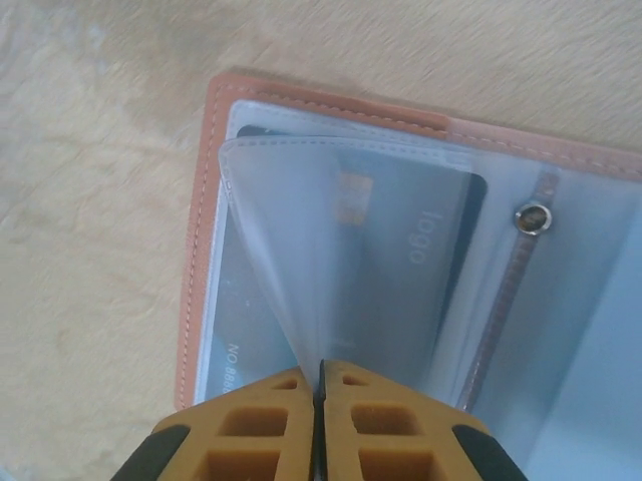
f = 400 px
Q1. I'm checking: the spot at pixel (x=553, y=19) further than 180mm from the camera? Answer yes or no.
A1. No.

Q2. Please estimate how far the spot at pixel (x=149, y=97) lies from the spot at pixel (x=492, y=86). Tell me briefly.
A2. Looks like 87mm.

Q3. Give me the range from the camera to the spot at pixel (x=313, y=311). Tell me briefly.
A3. The depth is 90mm.

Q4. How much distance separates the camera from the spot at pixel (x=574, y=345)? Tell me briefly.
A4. I'd estimate 84mm.

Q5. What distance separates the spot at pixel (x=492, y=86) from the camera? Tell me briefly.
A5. Approximately 82mm.

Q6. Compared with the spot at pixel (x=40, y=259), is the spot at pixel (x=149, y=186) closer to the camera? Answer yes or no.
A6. Yes.

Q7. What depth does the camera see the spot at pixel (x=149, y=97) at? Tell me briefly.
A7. Maybe 109mm.

